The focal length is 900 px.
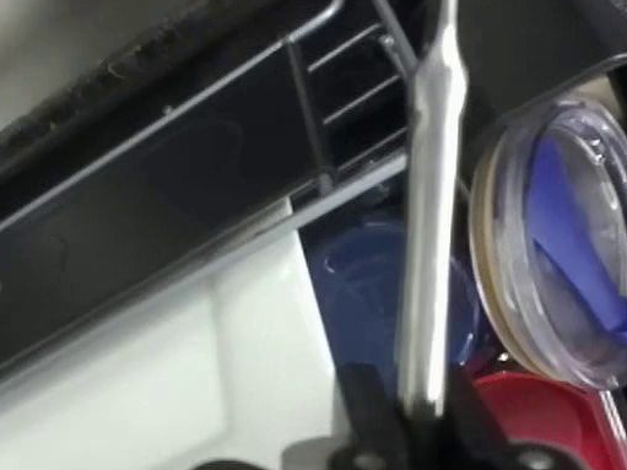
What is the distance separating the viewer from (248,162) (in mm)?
299

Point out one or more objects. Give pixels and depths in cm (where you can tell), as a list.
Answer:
- knife (434,154): 14.5 cm
- red cup (547,417): 32.0 cm
- white dish (101,384): 28.8 cm
- clear lid (614,178)

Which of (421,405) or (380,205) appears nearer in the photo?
(421,405)

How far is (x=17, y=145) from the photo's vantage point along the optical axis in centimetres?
40.5

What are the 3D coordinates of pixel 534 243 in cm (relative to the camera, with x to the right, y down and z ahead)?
(6.4, 0.3, 27.1)

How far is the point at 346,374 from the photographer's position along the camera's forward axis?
0.163m

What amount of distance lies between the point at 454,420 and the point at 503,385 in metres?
0.190

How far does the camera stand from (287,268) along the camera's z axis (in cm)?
26.8

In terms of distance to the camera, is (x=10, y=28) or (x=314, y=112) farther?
(x=10, y=28)

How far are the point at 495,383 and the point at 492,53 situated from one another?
0.388ft

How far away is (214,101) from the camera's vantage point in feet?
1.094

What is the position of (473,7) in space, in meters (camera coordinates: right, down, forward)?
(0.054, -0.077, 0.323)

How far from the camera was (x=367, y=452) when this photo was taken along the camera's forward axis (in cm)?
12.9

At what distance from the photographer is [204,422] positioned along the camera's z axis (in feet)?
0.839

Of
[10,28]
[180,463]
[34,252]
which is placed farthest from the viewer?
[10,28]

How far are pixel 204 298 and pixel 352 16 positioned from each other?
4.75 inches

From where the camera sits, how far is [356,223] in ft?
0.943

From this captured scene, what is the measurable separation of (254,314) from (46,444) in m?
0.086
